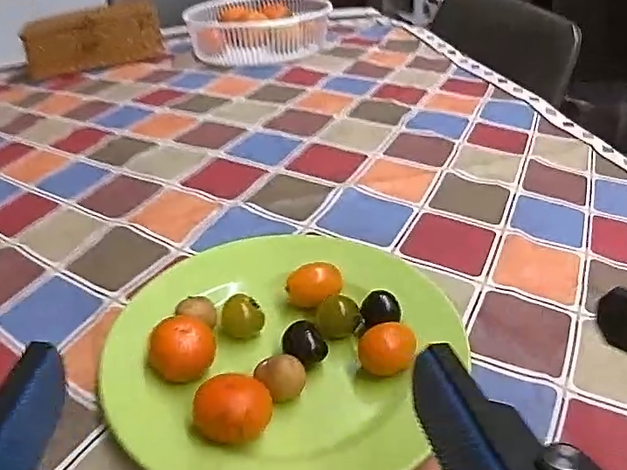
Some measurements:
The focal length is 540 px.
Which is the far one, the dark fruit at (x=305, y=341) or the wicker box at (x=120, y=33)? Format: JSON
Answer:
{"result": "wicker box"}
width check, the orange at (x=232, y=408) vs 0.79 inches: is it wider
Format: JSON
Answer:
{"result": true}
